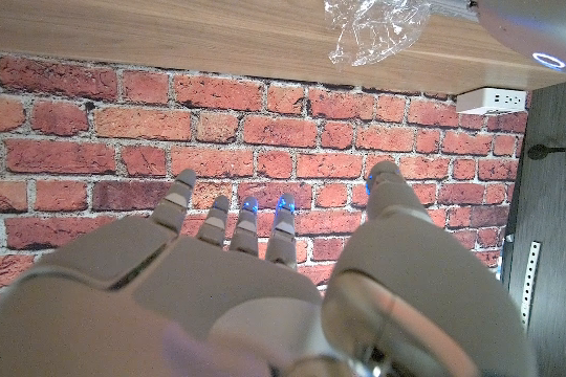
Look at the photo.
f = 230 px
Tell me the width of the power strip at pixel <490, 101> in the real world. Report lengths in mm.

63 mm or so.

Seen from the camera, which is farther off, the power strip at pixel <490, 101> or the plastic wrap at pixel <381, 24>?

It's the power strip.

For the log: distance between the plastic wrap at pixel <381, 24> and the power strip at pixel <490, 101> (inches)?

I get 18.5 in.

